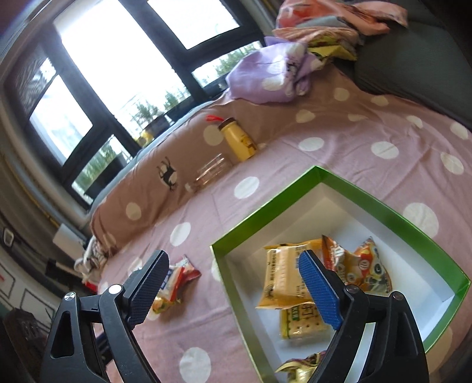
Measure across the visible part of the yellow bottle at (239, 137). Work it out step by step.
Real size: about 6.6 cm
Edge pixels: (228, 145), (246, 133)
Size in the image = sqrt((246 - 228)^2 + (145 - 133)^2) = 22 px
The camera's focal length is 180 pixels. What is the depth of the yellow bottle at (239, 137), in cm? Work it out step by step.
Depth = focal length * real size / size in the image = 180 * 6.6 / 22 = 54.0 cm
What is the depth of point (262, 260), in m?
0.28
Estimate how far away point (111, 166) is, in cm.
113.0
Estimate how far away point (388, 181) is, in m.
0.23
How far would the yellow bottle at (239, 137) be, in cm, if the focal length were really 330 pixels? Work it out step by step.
Depth = focal length * real size / size in the image = 330 * 6.6 / 22 = 99.0 cm
